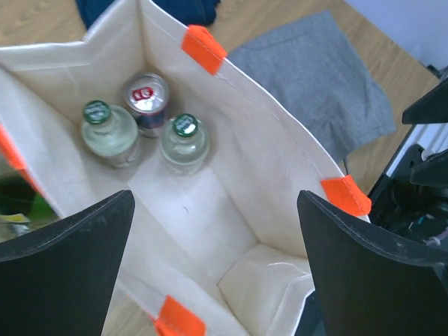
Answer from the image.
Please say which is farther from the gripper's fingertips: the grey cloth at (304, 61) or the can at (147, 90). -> The grey cloth
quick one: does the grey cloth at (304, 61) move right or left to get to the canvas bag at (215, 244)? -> Left
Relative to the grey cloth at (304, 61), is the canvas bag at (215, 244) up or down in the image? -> Down
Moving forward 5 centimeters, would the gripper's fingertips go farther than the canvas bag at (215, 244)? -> No
